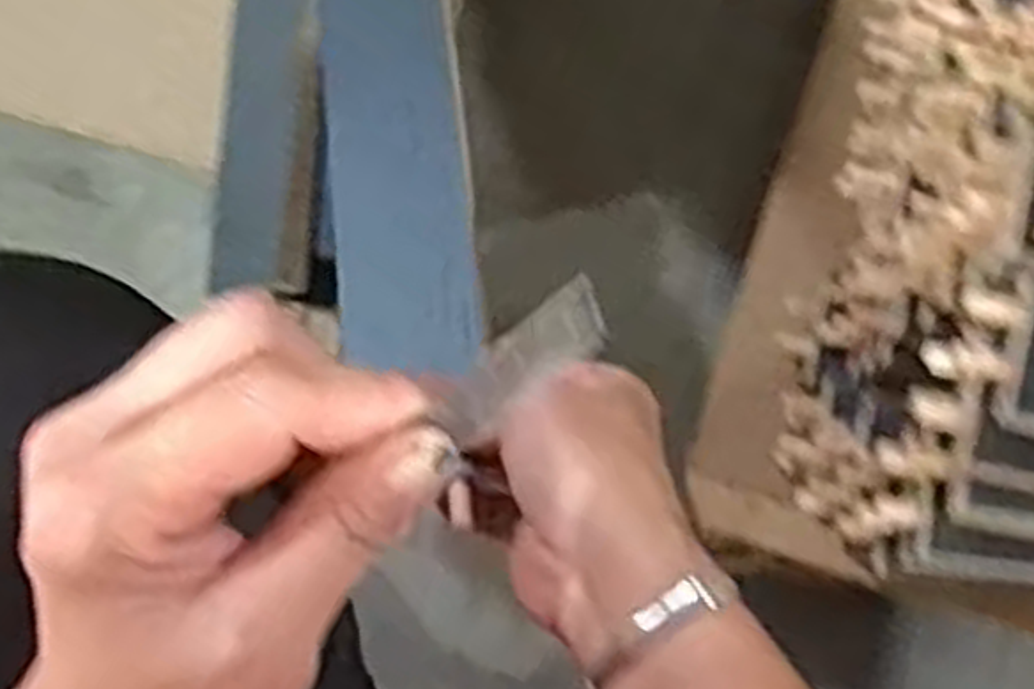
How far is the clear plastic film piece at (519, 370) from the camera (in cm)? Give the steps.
Endpoints: (439, 427), (597, 298)
Actual size ≈ 4.2 cm
Size in pixels = √((597 - 439)² + (427 - 298)²) = 204 px
Focal length ≈ 1300 px
Depth = focal length × actual size / size in pixels = 1300 × 4.2 / 204 = 26.8 cm
